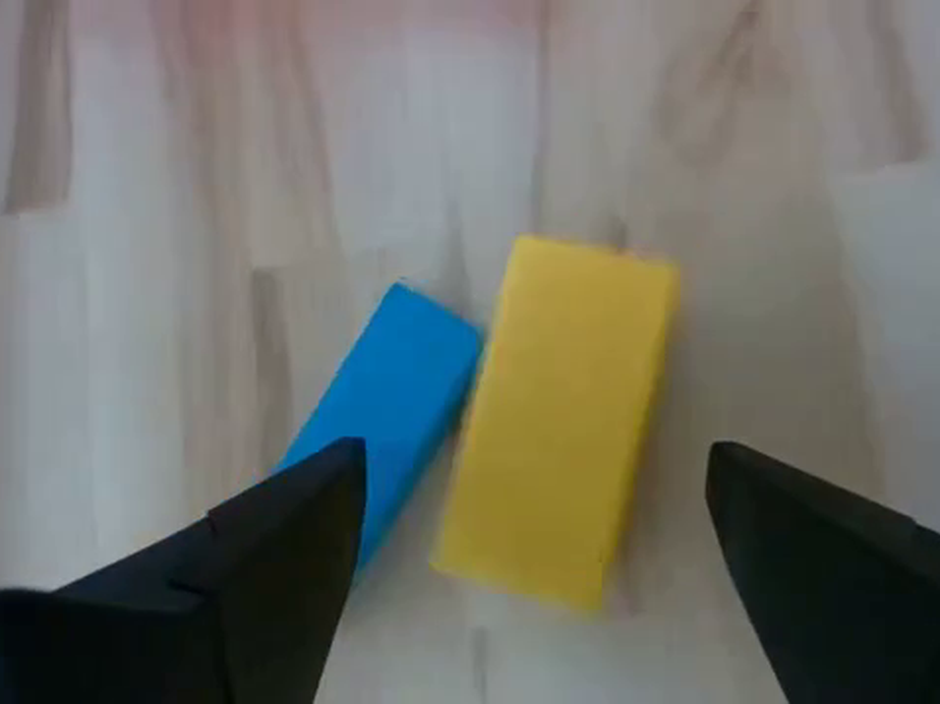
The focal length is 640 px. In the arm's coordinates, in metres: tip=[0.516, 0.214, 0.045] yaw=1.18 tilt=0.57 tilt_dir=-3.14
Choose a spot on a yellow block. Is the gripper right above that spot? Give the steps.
Yellow block: at (557, 421)
Going straight down, the gripper lands at: (540, 466)
Error right in the picture ≈ 0.004 m
Error up in the picture ≈ 0.007 m
Picture right, in the arm's axes = (cos(yaw), sin(yaw)) = (cos(1.18), sin(1.18)) = (0.381, 0.925)
Picture up, in the arm's axes = (-sin(yaw), cos(yaw)) = (-0.925, 0.381)
Move = error right * picture right + error up * picture up = 0.004 * (0.381, 0.925) + 0.007 * (-0.925, 0.381) = (-0.005, 0.006) m
New position = tip + move = (0.516, 0.214) + (-0.005, 0.006) = (0.511, 0.220) m
Distance to move = sqrt((-0.005)^2 + 0.006^2) = 0.008 m
Lined up (within 0.02 m)? 0.008 < 0.02, so yes
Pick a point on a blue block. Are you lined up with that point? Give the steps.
Blue block: at (382, 408)
Going straight down, the gripper lands at: (540, 466)
Error right in the picture ≈ -0.033 m
Error up in the picture ≈ 0.011 m
Picture right, in the arm's axes = (cos(yaw), sin(yaw)) = (cos(1.18), sin(1.18)) = (0.381, 0.925)
Picture up, in the arm's axes = (-sin(yaw), cos(yaw)) = (-0.925, 0.381)
Move = error right * picture right + error up * picture up = -0.033 * (0.381, 0.925) + 0.011 * (-0.925, 0.381) = (-0.023, -0.026) m
New position = tip + move = (0.516, 0.214) + (-0.023, -0.026) = (0.493, 0.188) m
Distance to move = sqrt((-0.023)^2 + (-0.026)^2) = 0.035 m
Lined up (within 0.02 m)? 0.035 >= 0.02, so no
